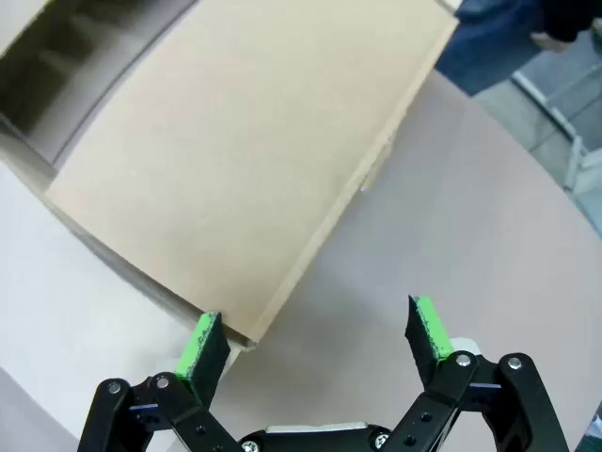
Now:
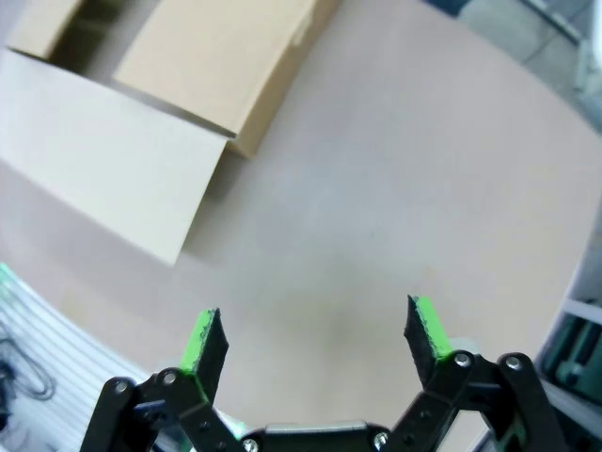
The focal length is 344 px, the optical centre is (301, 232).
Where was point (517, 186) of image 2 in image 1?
[553, 357]
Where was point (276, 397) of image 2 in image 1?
out of view
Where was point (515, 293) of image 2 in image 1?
out of view
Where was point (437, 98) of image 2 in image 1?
[495, 255]
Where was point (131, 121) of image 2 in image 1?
[70, 277]
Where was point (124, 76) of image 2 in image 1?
[60, 200]
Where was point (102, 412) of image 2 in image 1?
on the gripper
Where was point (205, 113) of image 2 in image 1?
[200, 309]
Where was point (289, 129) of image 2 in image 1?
[307, 286]
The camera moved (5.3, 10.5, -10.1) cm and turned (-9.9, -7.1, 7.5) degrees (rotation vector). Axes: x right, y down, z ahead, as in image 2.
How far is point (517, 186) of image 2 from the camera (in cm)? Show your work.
Same point in image 1: (553, 357)
Lens distortion: too large to triangulate
Depth ≈ 36.1 cm
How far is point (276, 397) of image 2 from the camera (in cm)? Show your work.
Same point in image 1: out of view, so can't triangulate
Depth ≈ 37.8 cm
